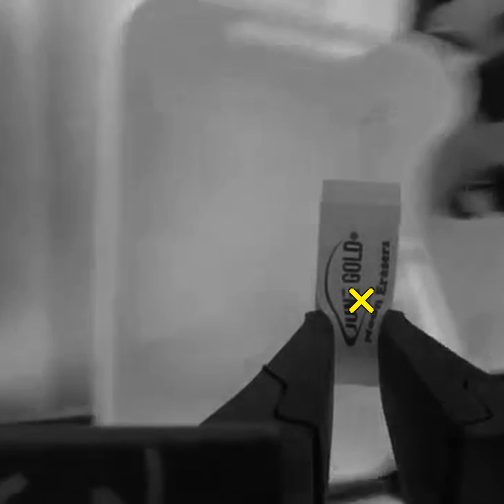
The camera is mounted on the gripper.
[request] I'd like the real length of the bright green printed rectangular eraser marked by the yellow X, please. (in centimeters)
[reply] 4.6
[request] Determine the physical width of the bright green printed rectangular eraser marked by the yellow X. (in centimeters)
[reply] 1.7
